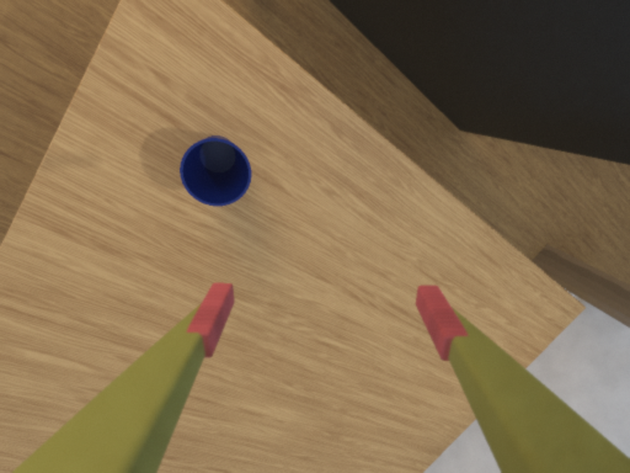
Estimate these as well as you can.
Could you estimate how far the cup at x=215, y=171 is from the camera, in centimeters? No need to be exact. Its depth is about 44 centimeters.
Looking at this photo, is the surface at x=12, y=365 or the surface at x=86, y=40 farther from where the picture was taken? The surface at x=86, y=40 is further.
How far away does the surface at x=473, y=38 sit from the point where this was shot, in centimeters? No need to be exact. I'd say 81 centimeters.
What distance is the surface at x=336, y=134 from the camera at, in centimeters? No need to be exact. The surface at x=336, y=134 sits about 47 centimeters away.
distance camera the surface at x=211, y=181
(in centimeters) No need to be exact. About 41 centimeters.
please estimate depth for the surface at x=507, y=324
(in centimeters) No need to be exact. Close to 72 centimeters.
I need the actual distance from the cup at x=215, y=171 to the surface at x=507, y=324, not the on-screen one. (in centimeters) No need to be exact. My estimate is 67 centimeters.
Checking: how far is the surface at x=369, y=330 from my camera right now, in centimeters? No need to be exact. It's roughly 63 centimeters from the lens.
